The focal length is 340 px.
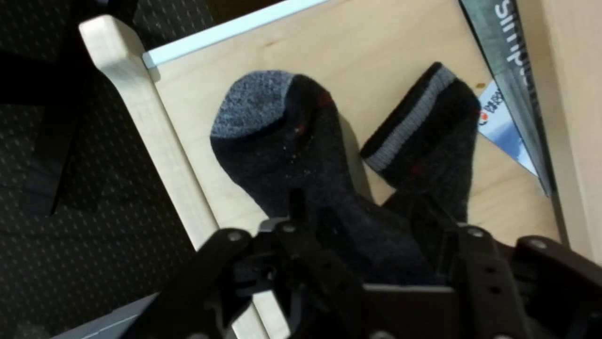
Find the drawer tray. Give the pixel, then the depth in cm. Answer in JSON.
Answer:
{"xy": [366, 52], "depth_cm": 21.3}

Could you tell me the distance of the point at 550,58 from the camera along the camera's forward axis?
19.9 cm

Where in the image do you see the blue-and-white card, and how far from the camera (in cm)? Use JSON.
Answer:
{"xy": [501, 134], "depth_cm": 23.2}

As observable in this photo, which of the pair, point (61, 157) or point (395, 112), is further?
point (61, 157)

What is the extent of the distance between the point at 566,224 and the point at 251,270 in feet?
0.77

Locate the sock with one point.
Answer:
(324, 188)

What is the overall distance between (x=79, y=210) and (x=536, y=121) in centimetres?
99.7

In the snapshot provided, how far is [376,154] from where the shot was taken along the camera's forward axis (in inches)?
8.44

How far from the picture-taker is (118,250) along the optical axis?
0.93 meters

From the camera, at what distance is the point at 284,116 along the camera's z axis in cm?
19.9

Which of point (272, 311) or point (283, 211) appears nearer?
point (283, 211)

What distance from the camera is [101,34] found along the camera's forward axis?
17.1 cm

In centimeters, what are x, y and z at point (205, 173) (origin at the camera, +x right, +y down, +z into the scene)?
(-5.9, 0.1, 21.3)

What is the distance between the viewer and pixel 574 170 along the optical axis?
21.3 centimetres

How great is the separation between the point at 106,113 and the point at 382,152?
84.9cm

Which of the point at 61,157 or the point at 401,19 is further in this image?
the point at 61,157

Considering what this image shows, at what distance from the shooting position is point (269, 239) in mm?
121

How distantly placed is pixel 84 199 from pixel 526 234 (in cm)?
96.6

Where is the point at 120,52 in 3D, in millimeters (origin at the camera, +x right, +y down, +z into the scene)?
(-91, -60, 174)

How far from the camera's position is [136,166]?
0.89 meters
